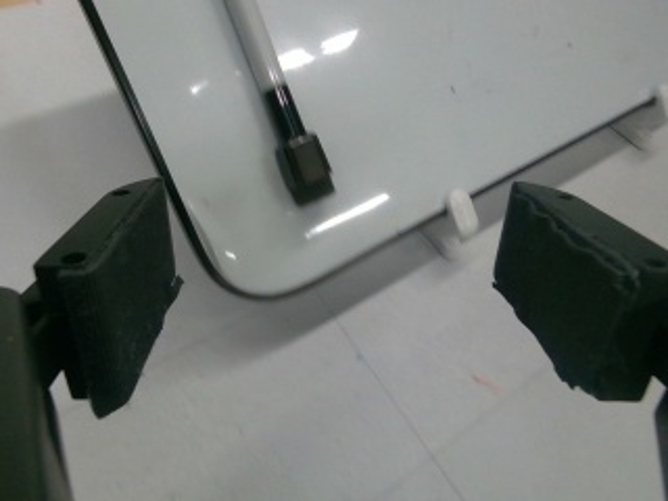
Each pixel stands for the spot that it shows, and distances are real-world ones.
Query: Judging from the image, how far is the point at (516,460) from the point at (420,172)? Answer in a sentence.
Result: I get 12.8 cm.
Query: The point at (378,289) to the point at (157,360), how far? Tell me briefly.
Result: Roughly 10.7 cm.
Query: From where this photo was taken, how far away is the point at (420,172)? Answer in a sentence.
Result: It's 20.8 cm away.
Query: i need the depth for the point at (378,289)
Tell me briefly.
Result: 22.5 cm, roughly.
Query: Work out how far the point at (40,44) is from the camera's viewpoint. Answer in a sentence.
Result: I'd estimate 29.0 cm.
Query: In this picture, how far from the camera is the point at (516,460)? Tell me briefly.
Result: Roughly 19.0 cm.
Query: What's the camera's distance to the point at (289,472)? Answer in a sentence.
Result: It's roughly 17.6 cm from the lens.
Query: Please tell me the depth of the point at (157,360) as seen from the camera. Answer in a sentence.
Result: I'd estimate 19.2 cm.
